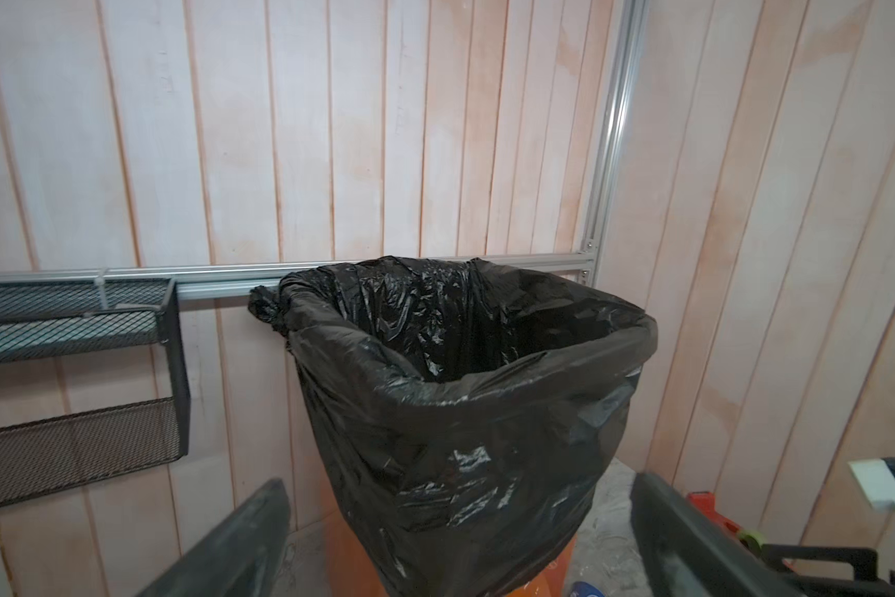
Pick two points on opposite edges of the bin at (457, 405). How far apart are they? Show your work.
True span ~ 31.7 cm
Edges: (324, 466), (651, 317)
Span in the image = sqrt((651 - 324)**2 + (466 - 317)**2) = 359 px
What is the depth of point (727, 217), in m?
0.606
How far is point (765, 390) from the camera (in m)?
0.585
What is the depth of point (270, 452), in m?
0.505
